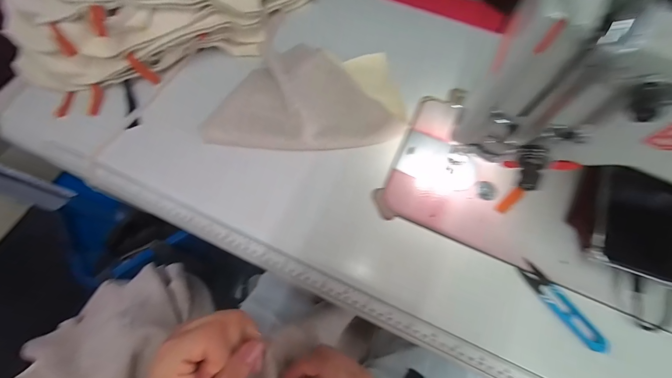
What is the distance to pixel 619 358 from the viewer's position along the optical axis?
0.359 m

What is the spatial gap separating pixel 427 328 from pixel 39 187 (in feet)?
2.117

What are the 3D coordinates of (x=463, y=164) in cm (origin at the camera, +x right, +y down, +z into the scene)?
(15.9, -3.1, 35.5)

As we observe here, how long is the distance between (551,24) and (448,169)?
0.702 feet

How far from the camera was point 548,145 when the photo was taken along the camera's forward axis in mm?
217

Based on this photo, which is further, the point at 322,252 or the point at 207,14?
the point at 207,14

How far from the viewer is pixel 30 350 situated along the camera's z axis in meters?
0.534

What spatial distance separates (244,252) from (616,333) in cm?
48.3

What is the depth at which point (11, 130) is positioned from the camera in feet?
1.329

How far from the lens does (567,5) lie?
15.1 cm

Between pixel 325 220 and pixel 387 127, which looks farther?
pixel 387 127

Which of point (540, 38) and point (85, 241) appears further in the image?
point (85, 241)

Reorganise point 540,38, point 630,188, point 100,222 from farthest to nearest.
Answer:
point 100,222 > point 630,188 > point 540,38

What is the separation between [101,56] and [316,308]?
0.422 m

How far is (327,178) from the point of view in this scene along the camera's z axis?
1.150 feet

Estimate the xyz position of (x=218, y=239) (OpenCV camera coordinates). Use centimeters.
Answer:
(-14.1, 6.0, 34.3)

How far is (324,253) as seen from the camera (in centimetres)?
32.7

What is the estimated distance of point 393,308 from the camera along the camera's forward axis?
31.0 cm

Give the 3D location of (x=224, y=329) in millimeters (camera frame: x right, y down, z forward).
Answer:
(-90, 114, 231)

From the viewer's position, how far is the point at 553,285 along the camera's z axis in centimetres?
31.0

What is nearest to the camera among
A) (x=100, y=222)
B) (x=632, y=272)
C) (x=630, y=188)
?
(x=632, y=272)

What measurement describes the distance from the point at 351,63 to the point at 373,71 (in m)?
0.034

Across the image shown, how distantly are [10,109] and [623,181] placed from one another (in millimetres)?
792
